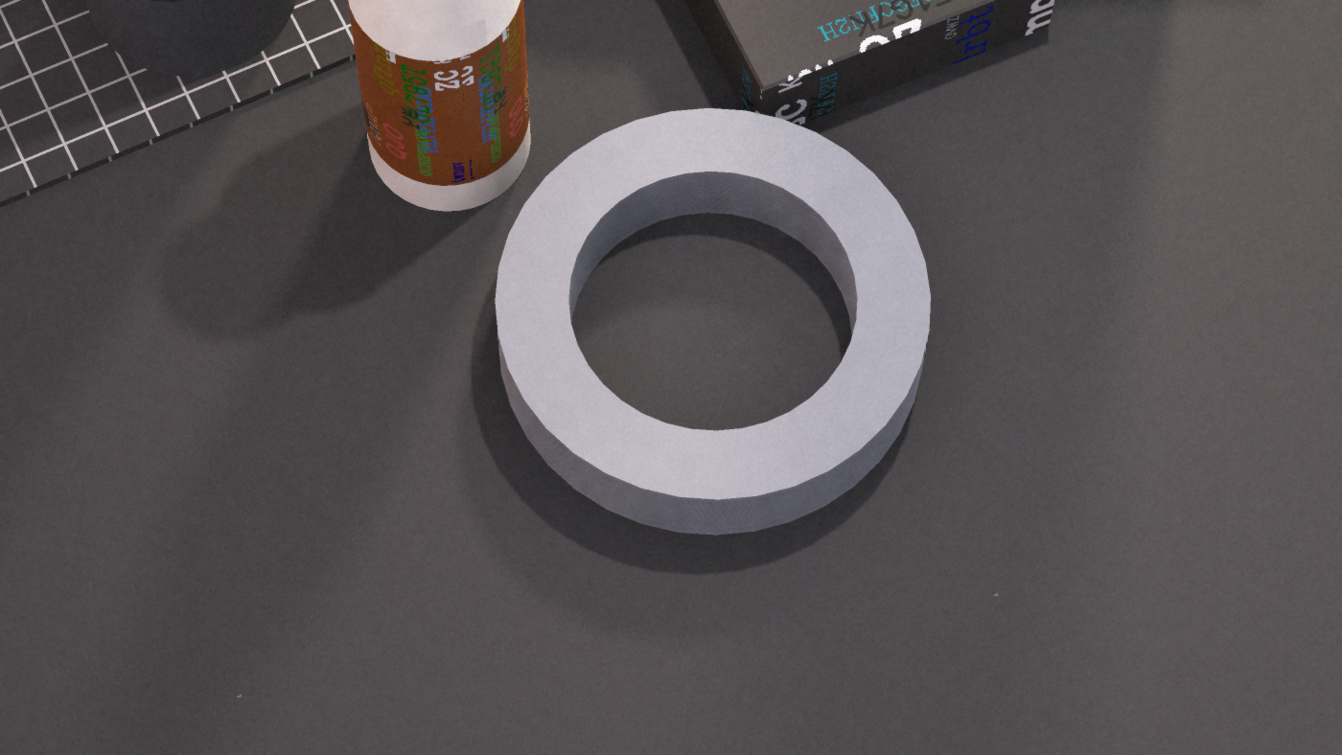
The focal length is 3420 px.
<question>how wide the roll of tape near [748, 184] is (centimetres)? Roughly is fine.</question>
<answer>About 11 cm</answer>
<question>Tell me the distance from the camera to the roll of tape near [748, 184]. Answer in centimetres. Roughly is fine.</question>
<answer>About 92 cm</answer>
